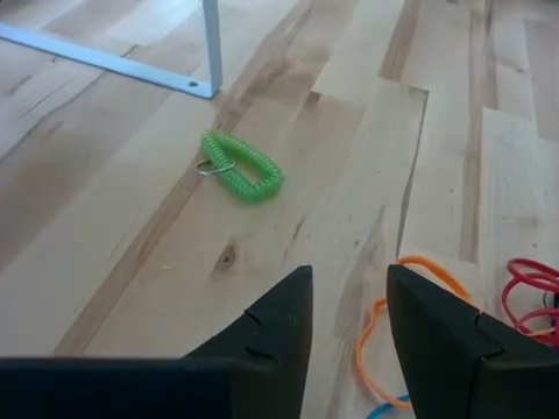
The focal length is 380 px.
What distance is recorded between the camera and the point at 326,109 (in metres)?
0.273

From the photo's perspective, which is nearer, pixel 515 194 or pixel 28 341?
pixel 28 341

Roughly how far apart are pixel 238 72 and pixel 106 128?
0.105 m

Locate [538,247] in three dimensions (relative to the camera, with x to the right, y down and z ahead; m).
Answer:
(0.151, 0.022, 0.205)

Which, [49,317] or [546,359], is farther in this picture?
[49,317]

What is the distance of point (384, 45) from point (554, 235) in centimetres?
21.9

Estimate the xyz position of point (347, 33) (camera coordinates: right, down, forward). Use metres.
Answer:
(0.064, -0.164, 0.345)

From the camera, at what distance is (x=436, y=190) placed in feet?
0.753

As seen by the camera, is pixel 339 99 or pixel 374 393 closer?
pixel 374 393

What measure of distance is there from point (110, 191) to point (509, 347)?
0.210 metres

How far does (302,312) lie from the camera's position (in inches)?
3.01

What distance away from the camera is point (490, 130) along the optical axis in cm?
26.9

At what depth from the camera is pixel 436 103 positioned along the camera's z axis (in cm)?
28.6

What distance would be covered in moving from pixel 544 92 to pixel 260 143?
256 millimetres

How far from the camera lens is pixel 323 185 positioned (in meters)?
0.228

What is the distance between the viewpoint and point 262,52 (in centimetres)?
31.7

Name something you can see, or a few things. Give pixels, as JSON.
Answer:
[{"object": "green coil ring", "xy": [241, 171]}]

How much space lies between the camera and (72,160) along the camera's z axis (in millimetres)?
232
